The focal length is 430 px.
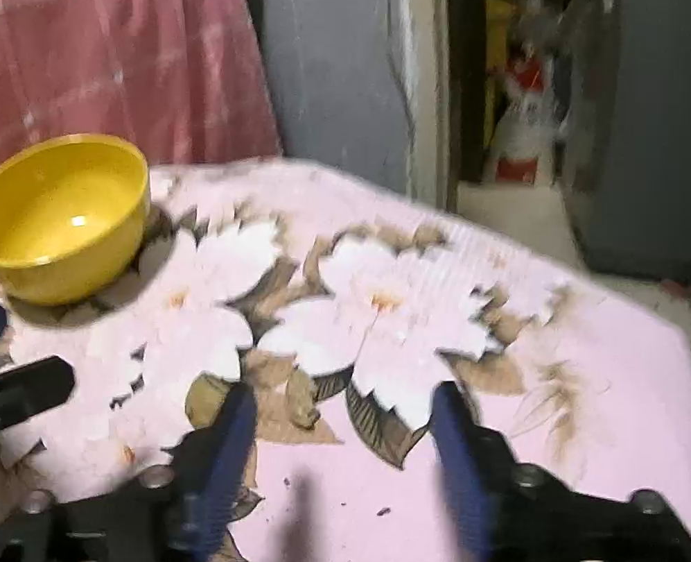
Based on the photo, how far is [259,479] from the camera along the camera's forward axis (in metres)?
0.163

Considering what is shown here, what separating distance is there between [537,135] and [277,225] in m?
1.349

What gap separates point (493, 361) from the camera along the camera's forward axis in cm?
18.1

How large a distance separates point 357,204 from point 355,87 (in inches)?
15.04

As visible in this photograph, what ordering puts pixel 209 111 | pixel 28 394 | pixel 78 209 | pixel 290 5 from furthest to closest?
pixel 290 5
pixel 209 111
pixel 78 209
pixel 28 394

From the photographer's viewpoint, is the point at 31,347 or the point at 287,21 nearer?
the point at 31,347

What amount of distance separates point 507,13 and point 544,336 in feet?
4.530

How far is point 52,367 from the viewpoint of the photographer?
122 mm

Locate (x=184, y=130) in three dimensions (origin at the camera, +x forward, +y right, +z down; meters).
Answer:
(0.436, -0.181, -0.170)

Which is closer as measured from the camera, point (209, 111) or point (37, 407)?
point (37, 407)

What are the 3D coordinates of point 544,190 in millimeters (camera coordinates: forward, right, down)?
(1376, 707, -323)

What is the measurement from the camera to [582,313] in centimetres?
20.9

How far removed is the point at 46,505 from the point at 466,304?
0.189 m

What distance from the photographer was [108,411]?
0.615ft

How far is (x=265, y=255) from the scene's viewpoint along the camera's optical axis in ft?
0.803

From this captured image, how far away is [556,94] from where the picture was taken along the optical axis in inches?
48.34

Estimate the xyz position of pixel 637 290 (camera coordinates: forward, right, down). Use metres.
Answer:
(0.925, 0.765, 0.021)

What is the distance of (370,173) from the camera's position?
0.661m

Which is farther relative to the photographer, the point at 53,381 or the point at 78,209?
the point at 78,209

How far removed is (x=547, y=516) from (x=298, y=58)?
0.647m

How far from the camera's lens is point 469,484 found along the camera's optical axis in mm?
77

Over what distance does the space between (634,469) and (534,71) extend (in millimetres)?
1402

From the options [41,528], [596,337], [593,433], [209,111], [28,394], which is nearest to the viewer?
[41,528]
